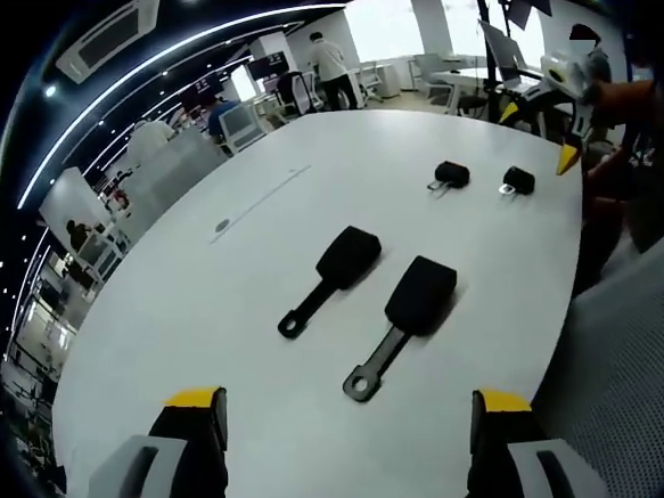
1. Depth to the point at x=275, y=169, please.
That's 59.2 cm.
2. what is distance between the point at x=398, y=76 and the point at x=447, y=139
roughly 438.8 cm
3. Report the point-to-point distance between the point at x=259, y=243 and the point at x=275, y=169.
Best guess: 28.4 cm.
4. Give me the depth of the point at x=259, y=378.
Maybe 22.9 cm.
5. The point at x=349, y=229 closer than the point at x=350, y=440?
No
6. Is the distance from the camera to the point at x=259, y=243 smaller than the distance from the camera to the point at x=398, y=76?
Yes
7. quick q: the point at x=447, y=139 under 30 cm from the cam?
No
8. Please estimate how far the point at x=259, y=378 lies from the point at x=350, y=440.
roughly 12.0 cm
